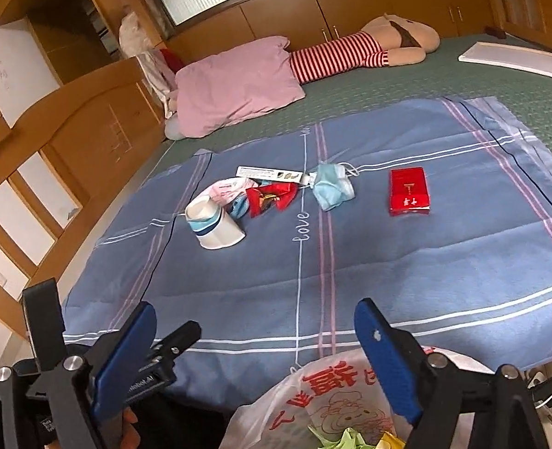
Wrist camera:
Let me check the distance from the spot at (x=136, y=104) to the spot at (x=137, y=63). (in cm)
It's about 23.6 cm.

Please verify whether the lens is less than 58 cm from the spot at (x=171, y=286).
yes

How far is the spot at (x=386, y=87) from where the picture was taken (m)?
Maybe 0.780 m.

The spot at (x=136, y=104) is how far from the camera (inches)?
The camera is 40.6 in from the spot at (x=136, y=104).

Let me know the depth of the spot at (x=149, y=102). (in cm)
111.5 cm from the camera.

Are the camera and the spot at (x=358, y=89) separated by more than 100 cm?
no

